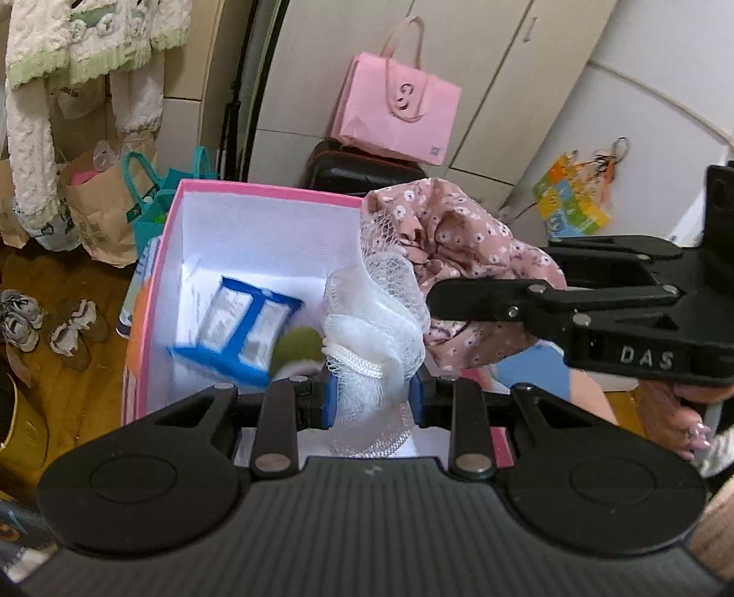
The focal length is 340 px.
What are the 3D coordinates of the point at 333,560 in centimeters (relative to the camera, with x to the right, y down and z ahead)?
(-0.5, 4.0, 3.7)

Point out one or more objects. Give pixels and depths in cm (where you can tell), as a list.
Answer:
- pink paper bag (395, 115): 84.1 cm
- open pink box (156, 285): 17.8 cm
- blue-and-white packet (243, 331): 25.1 cm
- greenish soft toy (298, 349): 25.7 cm
- black suitcase (363, 172): 87.4 cm
- white mesh bath pouf (376, 322)

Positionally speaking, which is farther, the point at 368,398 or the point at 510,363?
the point at 510,363

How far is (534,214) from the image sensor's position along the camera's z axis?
1198 mm

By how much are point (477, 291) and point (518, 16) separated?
1099 mm

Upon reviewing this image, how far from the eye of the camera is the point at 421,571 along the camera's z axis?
35 millimetres

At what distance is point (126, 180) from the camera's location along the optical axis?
694 mm

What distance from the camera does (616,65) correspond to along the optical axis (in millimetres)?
778

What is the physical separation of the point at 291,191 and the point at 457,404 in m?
0.24

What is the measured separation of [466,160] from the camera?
1145 millimetres

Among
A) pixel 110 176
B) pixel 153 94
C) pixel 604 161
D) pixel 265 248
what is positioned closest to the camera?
pixel 265 248

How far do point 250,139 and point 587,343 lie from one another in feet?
2.63

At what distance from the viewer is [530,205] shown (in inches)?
48.22

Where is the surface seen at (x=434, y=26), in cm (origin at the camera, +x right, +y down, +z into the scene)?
(17.8, -72.0, 75.5)

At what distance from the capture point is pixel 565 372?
0.41 meters

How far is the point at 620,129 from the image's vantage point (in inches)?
31.72

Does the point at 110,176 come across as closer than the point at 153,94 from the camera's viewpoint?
Yes

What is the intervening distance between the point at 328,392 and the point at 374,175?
0.84m
